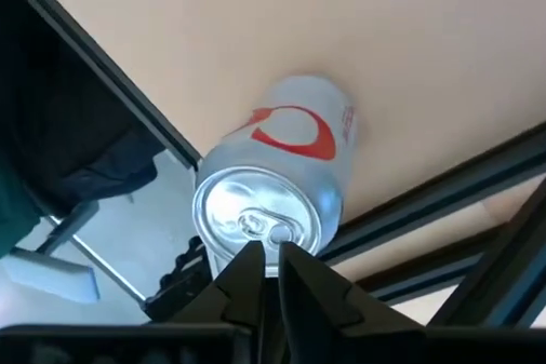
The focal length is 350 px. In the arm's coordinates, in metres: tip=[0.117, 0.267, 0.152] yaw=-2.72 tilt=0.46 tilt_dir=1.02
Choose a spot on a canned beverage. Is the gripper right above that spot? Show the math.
Canned beverage: at (274, 172)
Where the gripper would land: (292, 218)
Offset right in the picture ≈ -0.008 m
Offset up in the picture ≈ 0.017 m
Picture right, in the arm's axes = (cos(yaw), sin(yaw)) = (cos(-2.72), sin(-2.72)) = (-0.912, -0.409)
Picture up, in the arm's axes = (-sin(yaw), cos(yaw)) = (0.409, -0.912)
Move = offset right × picture right + offset up × picture up = -0.008 × (-0.912, -0.409) + 0.017 × (0.409, -0.912) = (0.014, -0.012) m
New position = tip + move = (0.117, 0.267) + (0.014, -0.012) = (0.131, 0.255) m
Distance to move = √(0.014² + (-0.012)²) = 0.018 m
Lined up (within 0.02 m)? 0.018 < 0.02, so yes
